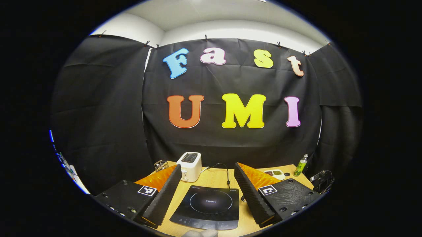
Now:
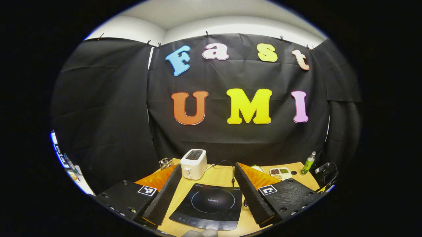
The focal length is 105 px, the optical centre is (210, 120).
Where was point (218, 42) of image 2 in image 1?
[216, 46]
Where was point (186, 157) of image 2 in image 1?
[182, 160]
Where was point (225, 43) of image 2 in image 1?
[223, 48]
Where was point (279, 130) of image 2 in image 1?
[272, 134]
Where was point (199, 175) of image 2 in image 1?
[195, 177]
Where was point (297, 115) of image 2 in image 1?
[290, 120]
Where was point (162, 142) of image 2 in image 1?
[156, 144]
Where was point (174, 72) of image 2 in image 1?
[171, 74]
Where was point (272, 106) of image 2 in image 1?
[266, 111]
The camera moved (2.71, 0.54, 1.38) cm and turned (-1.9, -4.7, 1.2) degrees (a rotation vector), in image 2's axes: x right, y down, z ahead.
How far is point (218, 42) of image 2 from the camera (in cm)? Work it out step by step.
Match in image 1: (216, 46)
Lens distortion: too large to triangulate
Depth ≈ 69.3 cm
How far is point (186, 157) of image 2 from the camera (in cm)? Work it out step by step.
Match in image 1: (182, 160)
Lens distortion: too large to triangulate
Depth ≈ 55.8 cm
